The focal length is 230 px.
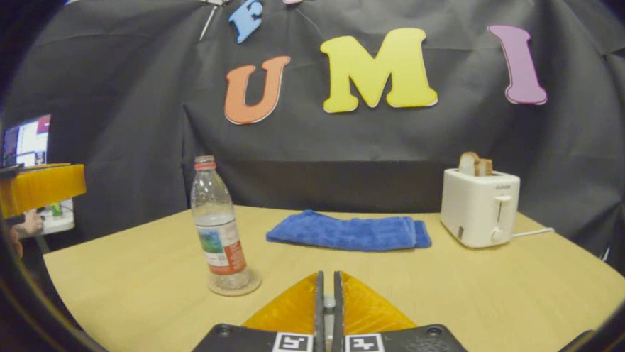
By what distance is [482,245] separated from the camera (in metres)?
0.354

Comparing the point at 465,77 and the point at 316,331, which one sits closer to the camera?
the point at 316,331

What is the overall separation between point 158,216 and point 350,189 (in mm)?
832

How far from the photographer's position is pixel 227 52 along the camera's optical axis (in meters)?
0.904

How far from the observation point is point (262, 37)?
81.9 centimetres

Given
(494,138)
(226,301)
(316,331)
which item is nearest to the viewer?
(316,331)

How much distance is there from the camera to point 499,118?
46.4 centimetres

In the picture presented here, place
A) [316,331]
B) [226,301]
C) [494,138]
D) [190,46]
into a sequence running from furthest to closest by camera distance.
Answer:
1. [190,46]
2. [494,138]
3. [226,301]
4. [316,331]

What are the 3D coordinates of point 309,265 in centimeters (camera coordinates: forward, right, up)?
(39.6, -0.8, -19.0)

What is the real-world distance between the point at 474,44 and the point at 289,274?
0.845m

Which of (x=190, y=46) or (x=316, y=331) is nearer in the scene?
(x=316, y=331)

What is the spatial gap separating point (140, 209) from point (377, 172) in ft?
3.327

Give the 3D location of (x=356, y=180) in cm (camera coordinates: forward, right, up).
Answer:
(68.6, 13.4, -1.6)

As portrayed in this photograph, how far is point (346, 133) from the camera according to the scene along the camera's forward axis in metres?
0.688

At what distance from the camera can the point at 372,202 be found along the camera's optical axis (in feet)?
2.241

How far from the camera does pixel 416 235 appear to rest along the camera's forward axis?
45.8cm

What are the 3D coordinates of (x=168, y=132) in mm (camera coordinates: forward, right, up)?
(862, -655, 215)

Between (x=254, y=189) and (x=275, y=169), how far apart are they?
136 millimetres

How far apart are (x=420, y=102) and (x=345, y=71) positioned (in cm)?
27.5

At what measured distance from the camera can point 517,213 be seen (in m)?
0.486

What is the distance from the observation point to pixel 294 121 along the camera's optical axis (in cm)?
75.9

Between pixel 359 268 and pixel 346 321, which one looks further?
pixel 359 268

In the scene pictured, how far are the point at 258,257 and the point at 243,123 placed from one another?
23.79 inches
